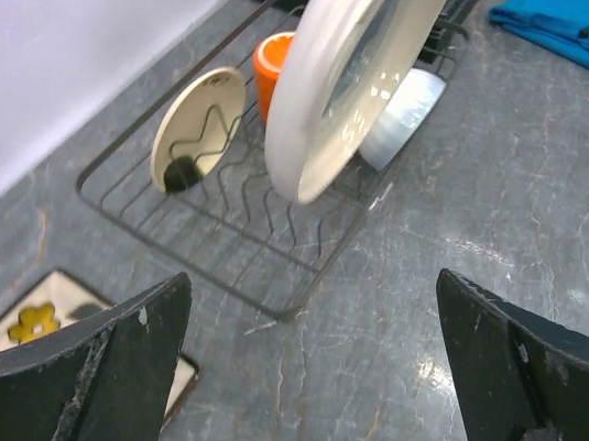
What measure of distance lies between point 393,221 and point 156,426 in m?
0.410

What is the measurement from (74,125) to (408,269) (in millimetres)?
494

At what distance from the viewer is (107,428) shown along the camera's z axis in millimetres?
92

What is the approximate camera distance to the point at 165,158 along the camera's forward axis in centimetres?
46.1

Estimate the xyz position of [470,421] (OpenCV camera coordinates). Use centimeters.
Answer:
(4.8, 5.5, 11.4)

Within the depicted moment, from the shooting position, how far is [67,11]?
565 millimetres

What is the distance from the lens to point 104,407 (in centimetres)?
9.1

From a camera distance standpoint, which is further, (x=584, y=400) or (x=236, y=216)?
(x=236, y=216)

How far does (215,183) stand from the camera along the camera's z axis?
0.543 metres

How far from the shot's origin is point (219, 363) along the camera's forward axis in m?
0.426

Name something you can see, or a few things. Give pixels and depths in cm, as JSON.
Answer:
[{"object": "white bowl", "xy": [403, 103], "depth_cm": 42.5}, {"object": "cream bowl", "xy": [194, 129], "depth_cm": 48.2}, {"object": "orange cup", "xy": [273, 61], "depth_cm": 49.4}]

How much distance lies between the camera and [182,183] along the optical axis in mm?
499

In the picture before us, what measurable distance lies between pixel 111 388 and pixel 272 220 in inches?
16.37

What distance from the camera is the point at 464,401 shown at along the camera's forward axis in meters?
0.120

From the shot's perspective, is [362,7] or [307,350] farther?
[307,350]

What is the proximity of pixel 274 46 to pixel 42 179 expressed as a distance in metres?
0.341

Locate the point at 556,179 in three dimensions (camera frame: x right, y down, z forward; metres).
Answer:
(0.321, -0.050, 0.510)

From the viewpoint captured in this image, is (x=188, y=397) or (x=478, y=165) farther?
(x=478, y=165)
